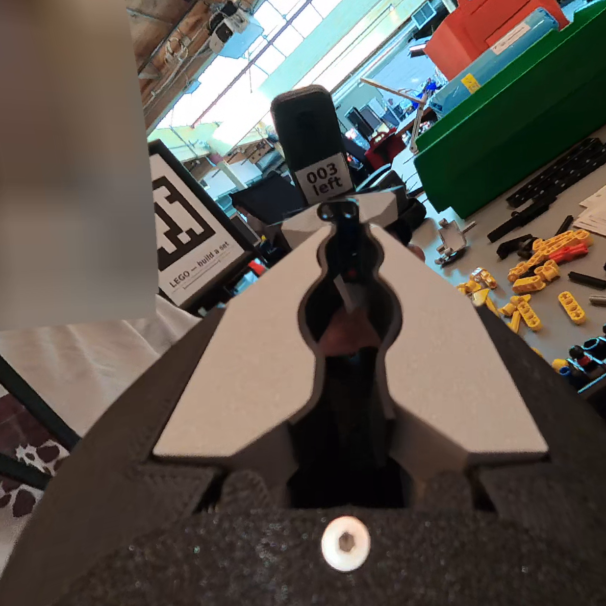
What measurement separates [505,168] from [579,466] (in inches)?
17.99

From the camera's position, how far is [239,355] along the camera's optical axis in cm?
8.5

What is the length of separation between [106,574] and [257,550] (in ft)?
0.058

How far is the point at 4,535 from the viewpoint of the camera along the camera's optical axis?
250 mm

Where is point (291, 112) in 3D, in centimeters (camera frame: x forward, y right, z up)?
(26.8, -0.5, 13.5)

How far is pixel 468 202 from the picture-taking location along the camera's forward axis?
0.459m

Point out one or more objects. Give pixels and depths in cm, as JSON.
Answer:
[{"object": "orange case", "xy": [489, 14], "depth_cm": 105.7}]

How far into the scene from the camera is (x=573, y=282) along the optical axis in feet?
0.787

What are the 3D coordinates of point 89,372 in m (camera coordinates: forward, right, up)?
(0.330, -0.157, -0.050)

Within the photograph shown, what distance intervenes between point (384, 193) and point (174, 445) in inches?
6.63

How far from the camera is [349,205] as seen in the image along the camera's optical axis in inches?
5.65

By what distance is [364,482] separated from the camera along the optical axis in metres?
0.228

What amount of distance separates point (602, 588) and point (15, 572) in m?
0.072

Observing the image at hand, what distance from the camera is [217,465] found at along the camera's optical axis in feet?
0.222

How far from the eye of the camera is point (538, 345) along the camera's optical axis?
0.733ft
